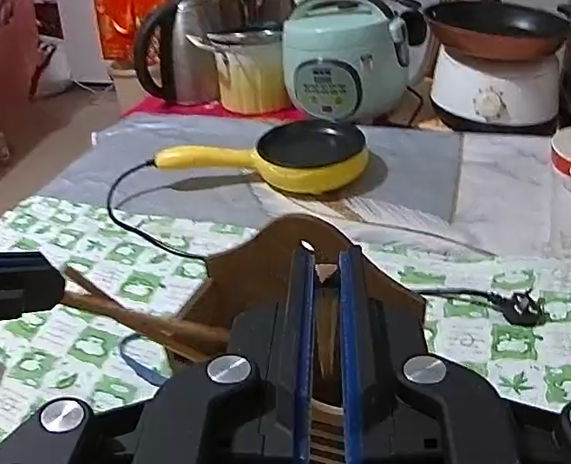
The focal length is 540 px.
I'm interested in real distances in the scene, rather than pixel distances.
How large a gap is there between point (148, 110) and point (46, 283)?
92.8 cm

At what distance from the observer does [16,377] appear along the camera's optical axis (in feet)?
1.47

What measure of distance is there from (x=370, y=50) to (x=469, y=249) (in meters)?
0.39

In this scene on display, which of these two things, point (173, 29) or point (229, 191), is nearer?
point (229, 191)

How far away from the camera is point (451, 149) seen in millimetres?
758

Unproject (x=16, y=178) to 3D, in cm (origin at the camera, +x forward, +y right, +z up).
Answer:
(183.6, -102.2, 16.3)

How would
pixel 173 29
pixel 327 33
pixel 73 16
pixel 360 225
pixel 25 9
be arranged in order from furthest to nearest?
pixel 73 16 > pixel 25 9 > pixel 173 29 > pixel 327 33 > pixel 360 225

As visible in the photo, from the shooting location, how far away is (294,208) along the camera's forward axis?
2.190 feet

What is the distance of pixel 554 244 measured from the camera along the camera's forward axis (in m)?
0.55

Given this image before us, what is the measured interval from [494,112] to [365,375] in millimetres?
771

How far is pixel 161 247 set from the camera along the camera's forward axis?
604mm

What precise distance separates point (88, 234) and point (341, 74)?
45.3 cm

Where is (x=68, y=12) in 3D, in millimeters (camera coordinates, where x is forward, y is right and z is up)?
(2394, -1134, 1064)

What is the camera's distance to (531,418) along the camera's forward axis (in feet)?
0.25

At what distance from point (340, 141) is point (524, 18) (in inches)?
16.93

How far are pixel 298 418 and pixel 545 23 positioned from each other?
895mm

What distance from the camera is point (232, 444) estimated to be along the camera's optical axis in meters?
0.07

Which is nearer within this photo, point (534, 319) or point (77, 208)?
point (534, 319)

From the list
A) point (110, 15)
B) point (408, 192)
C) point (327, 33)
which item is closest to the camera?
point (408, 192)

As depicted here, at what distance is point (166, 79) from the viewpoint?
1.05 meters

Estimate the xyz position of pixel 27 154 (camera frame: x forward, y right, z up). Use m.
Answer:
(1.993, -1.061, 0.274)

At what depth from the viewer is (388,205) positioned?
65.6 centimetres

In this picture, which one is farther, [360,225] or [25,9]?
[25,9]
